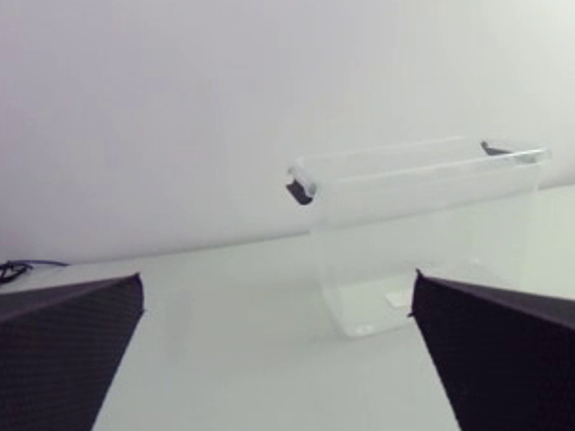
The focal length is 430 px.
What's the distance from my viewpoint to the surface at 266,84 (cm)?
74.4 cm
From the viewpoint of this shot, is the surface at 562,29 under 38 cm away? Reply YES or NO.
NO
From where the camera sits, does the surface at 445,169 lie nearer than the surface at 169,19? Reply YES or NO.
YES
The surface at 507,278 and the surface at 323,411: which one is nearer to the camera?
The surface at 323,411
How far apart, point to point, are the surface at 507,278 and the surface at 323,411 (cm)?
27.4 cm
